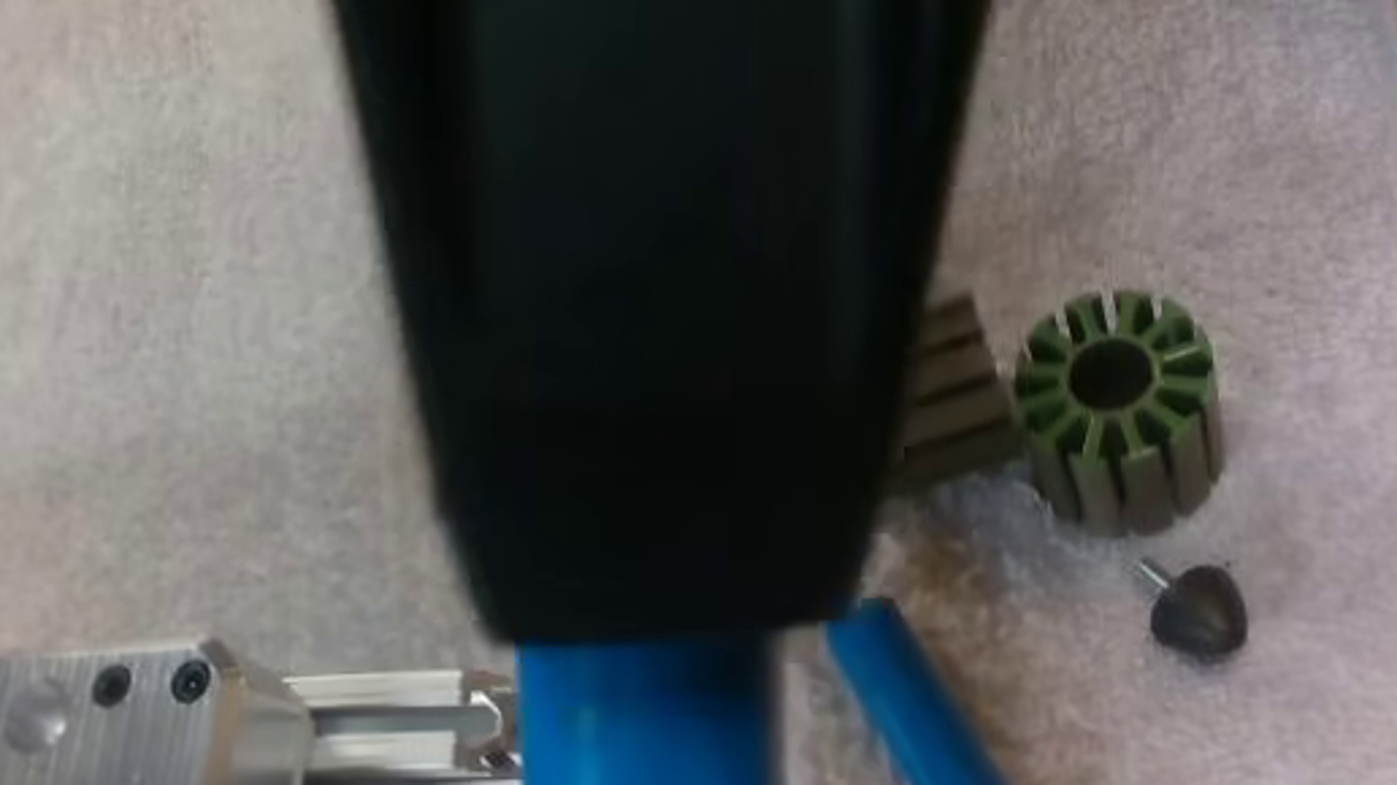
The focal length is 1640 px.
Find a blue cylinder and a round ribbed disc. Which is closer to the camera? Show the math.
Blue cylinder: at (651, 745), depth ~ 9.1 cm
Round ribbed disc: at (1114, 374), depth ~ 34.7 cm
Compare the depths: 9.1 < 34.7
Closer: blue cylinder
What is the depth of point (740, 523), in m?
0.100
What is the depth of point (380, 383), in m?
0.468
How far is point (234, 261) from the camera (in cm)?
50.9
